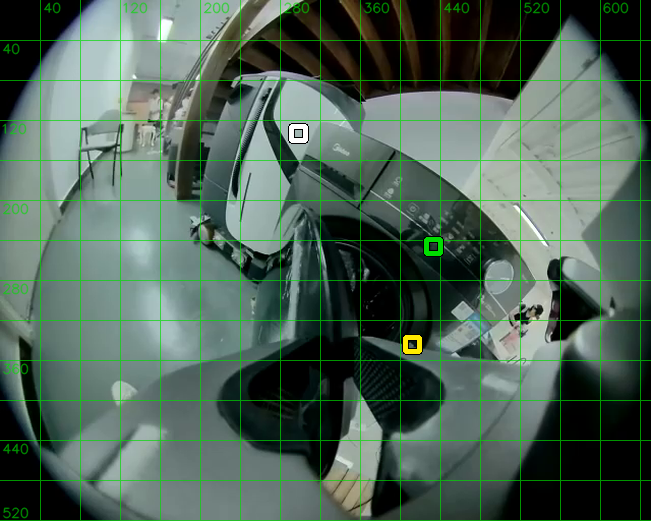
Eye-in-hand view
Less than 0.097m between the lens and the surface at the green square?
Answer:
No
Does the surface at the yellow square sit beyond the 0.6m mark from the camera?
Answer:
No
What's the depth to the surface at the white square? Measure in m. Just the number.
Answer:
0.465
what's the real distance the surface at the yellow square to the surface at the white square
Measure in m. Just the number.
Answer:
0.751
